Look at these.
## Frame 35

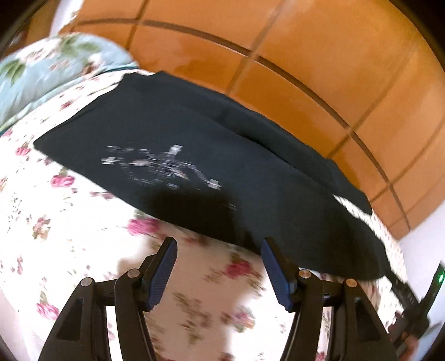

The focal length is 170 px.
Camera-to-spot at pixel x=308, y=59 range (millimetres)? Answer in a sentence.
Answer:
The spot at pixel x=308, y=59 has a depth from the camera of 312 millimetres.
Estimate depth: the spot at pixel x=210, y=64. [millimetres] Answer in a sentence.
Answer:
The camera sees the spot at pixel x=210, y=64 at a depth of 388 millimetres.
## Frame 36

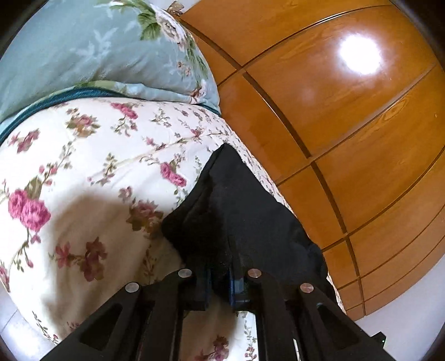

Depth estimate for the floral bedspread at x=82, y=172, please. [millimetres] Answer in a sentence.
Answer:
Looking through the camera, the floral bedspread at x=82, y=172 is about 76 millimetres away.
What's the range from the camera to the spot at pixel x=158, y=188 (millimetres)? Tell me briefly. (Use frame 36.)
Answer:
The spot at pixel x=158, y=188 sits 124 millimetres from the camera.
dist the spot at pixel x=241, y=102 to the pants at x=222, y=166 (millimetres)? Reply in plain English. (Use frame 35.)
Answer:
Straight-line distance, the spot at pixel x=241, y=102 to the pants at x=222, y=166: 334 millimetres.
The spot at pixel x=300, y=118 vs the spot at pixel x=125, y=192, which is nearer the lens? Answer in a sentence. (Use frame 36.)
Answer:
Comparing how far the spot at pixel x=300, y=118 and the spot at pixel x=125, y=192 are from the camera, the nearer is the spot at pixel x=125, y=192.
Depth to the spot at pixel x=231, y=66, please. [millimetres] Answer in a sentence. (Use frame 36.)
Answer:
The distance from the camera to the spot at pixel x=231, y=66 is 465 millimetres.
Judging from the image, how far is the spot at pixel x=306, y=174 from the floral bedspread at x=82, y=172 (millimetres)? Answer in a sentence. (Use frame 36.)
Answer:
The 3D distance between the spot at pixel x=306, y=174 and the floral bedspread at x=82, y=172 comes to 613 millimetres.
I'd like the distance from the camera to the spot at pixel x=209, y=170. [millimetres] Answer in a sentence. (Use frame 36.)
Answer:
As far as I can tell, the spot at pixel x=209, y=170 is 204 millimetres from the camera.
